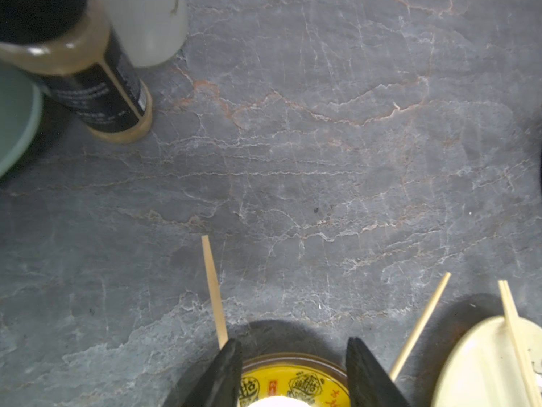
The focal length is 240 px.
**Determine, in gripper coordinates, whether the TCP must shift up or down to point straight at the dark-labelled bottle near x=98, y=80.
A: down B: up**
B

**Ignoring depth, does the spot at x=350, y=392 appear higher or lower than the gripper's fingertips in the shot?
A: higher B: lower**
B

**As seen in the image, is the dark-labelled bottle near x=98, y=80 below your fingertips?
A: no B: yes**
A

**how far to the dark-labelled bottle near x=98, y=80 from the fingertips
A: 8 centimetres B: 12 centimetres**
B

